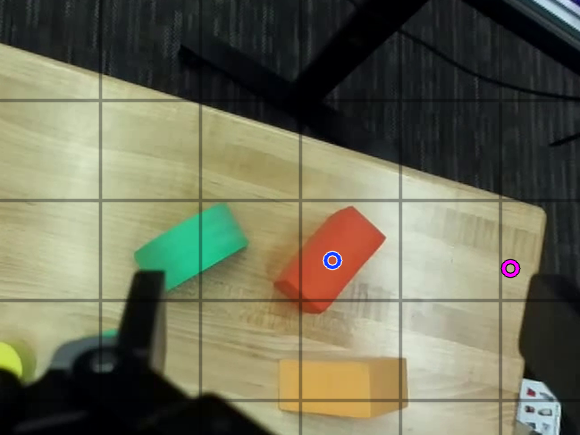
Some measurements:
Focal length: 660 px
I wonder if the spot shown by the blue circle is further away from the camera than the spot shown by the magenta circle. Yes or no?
no
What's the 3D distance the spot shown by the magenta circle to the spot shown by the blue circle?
Around 17.3 cm, point to point.
